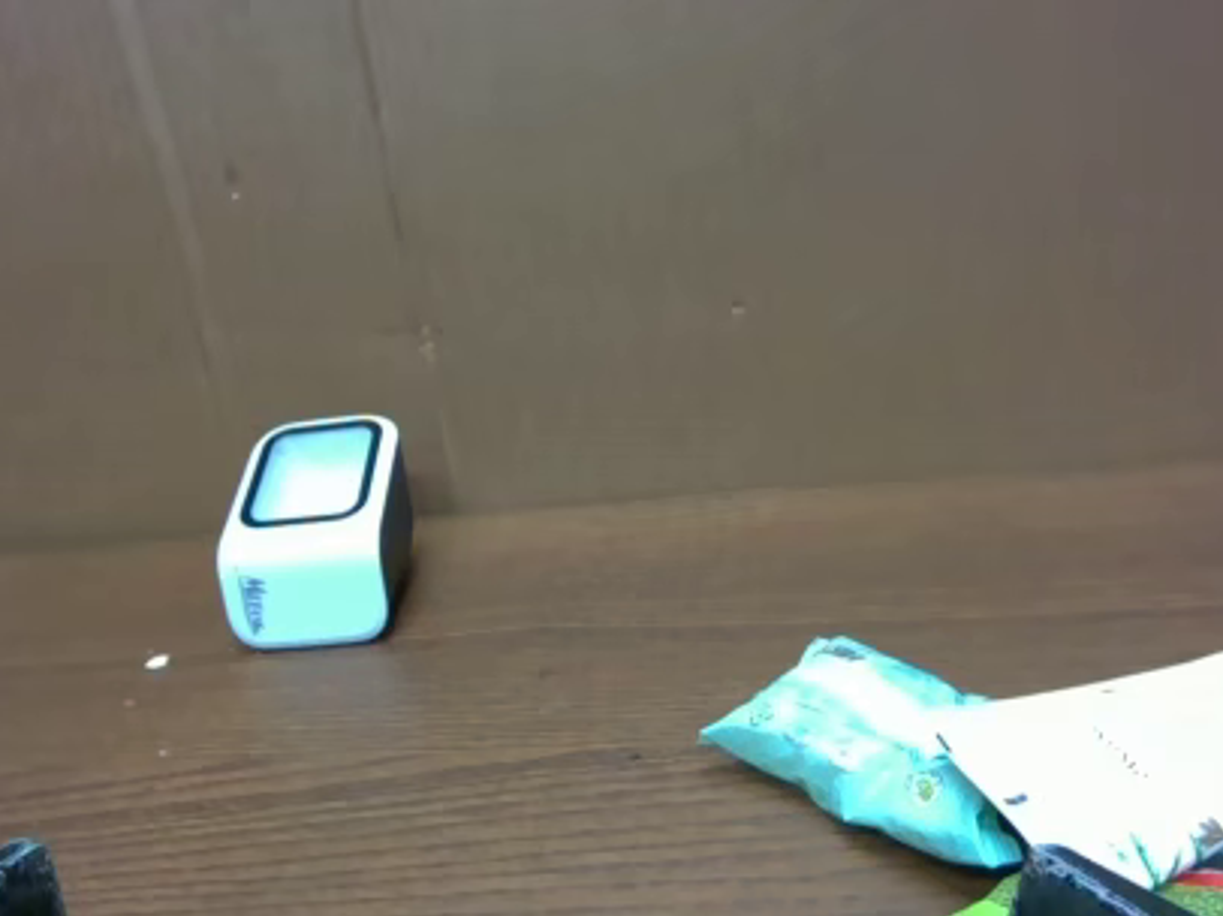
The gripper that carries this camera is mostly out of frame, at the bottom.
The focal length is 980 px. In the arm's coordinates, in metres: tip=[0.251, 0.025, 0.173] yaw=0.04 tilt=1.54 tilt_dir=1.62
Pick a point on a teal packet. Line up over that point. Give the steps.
Teal packet: at (829, 733)
Going straight down, the gripper lands: below the image
Offset right in the image ≈ 0.084 m
Offset up in the image ≈ 0.215 m
Image right, in the arm's axes = (cos(yaw), sin(yaw)) = (cos(0.04), sin(0.04)) = (0.999, 0.040)
Image up, in the arm's axes = (-sin(yaw), cos(yaw)) = (-0.040, 0.999)
Move = offset right * image right + offset up * image up = 0.084 * (0.999, 0.040) + 0.215 * (-0.040, 0.999) = (0.075, 0.218) m
Target = tip + move = (0.251, 0.025) + (0.075, 0.218) = (0.326, 0.243) m
Length of the move = sqrt(0.075^2 + 0.218^2) = 0.231 m
Lined up before the move (within 0.02 m)? 0.231 >= 0.02, so no
